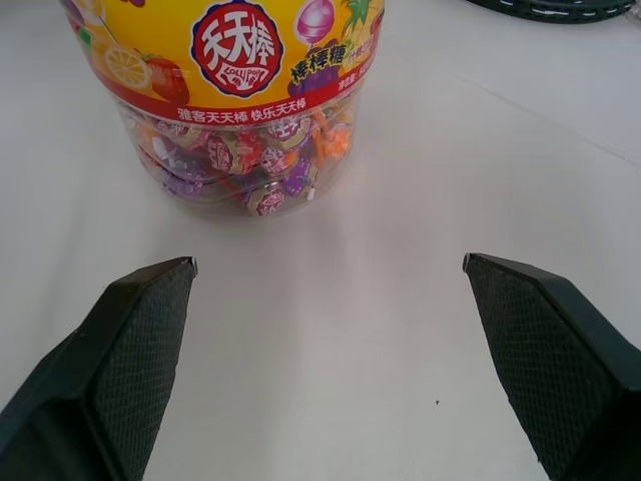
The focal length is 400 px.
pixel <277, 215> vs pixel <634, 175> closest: pixel <277, 215>
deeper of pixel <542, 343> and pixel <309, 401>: pixel <309, 401>
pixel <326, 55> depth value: 5.8 inches
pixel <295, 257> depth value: 8.6 inches
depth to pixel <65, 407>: 2.1 inches
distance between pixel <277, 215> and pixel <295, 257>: 1.1 inches
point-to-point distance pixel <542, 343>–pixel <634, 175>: 10.7 inches
